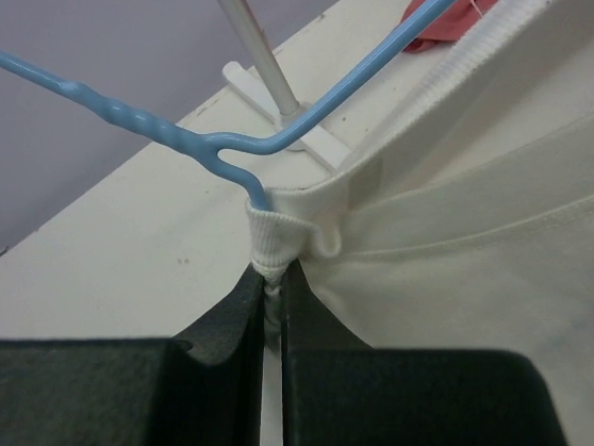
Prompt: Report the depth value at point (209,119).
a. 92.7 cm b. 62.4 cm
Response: b.

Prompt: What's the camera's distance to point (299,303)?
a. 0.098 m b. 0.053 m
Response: a.

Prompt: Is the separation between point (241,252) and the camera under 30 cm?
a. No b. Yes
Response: a.

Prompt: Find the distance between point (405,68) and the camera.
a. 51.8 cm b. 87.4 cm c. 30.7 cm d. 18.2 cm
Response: a.

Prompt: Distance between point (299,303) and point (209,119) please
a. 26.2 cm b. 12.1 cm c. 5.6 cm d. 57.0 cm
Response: d.

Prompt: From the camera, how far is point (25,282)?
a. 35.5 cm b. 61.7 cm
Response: b.

